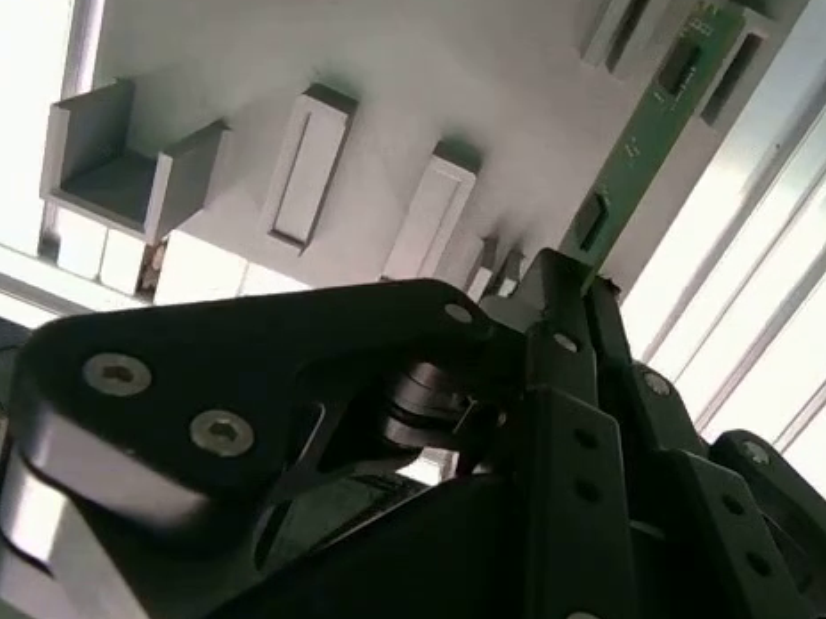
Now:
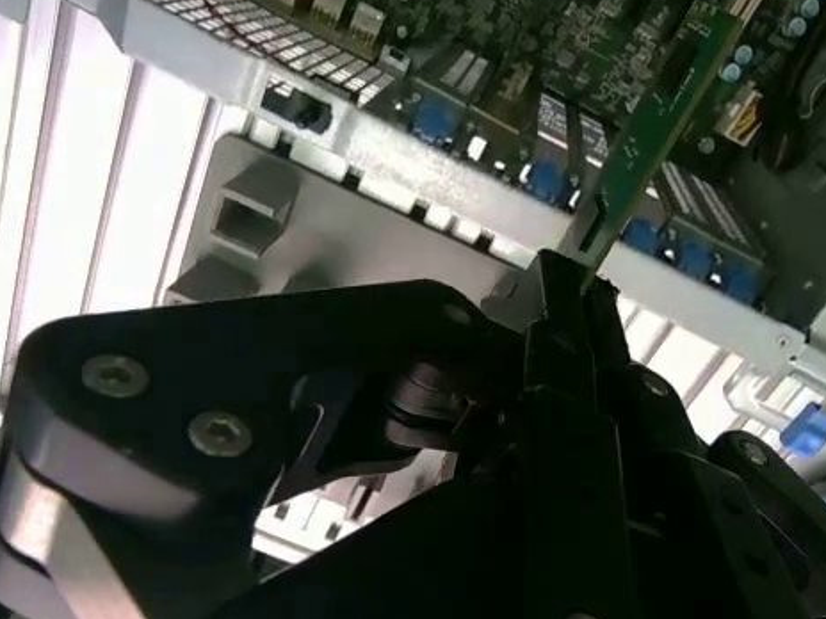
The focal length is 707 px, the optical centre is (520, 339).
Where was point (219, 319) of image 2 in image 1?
on the gripper
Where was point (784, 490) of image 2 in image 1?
on the gripper
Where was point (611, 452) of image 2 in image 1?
on the gripper
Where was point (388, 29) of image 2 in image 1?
out of view
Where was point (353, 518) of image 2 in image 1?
hidden
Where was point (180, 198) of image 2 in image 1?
out of view
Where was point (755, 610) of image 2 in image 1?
on the gripper
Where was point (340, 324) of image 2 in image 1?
on the gripper
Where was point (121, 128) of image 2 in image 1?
out of view
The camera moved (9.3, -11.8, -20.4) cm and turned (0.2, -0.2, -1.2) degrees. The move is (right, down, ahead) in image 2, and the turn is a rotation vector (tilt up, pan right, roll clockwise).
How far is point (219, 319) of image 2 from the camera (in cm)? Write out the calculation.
Same point in image 1: it moves with the camera, so can't triangulate
Depth ≈ 8.6 cm
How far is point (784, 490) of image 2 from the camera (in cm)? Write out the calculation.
Same point in image 1: it moves with the camera, so can't triangulate
Depth ≈ 11.2 cm
